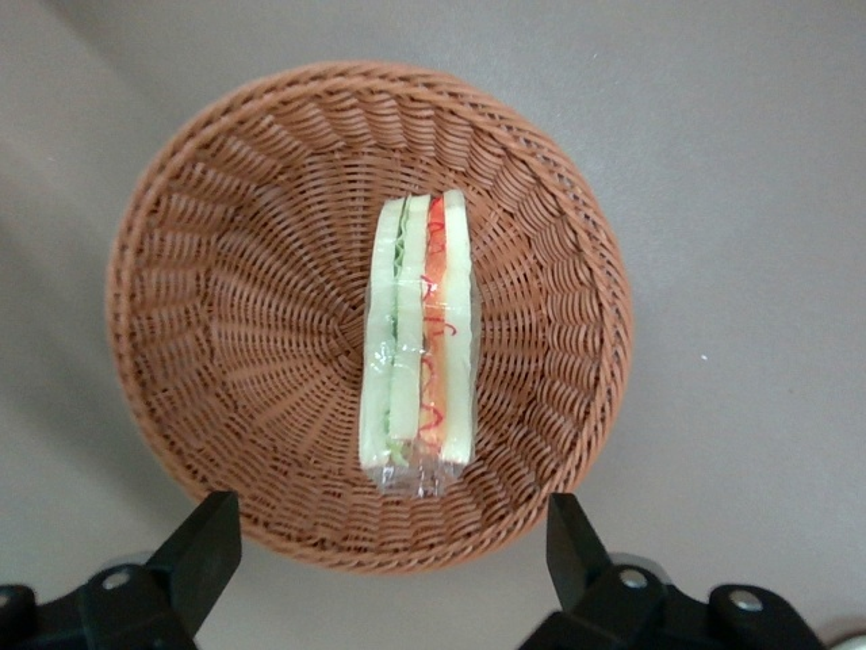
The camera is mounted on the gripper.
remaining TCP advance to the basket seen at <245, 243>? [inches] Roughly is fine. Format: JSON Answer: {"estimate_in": 7}
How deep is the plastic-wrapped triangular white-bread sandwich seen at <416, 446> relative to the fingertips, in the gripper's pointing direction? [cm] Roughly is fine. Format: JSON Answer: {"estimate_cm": 6}
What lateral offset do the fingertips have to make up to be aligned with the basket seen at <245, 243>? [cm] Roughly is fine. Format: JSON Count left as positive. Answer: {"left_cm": 10}
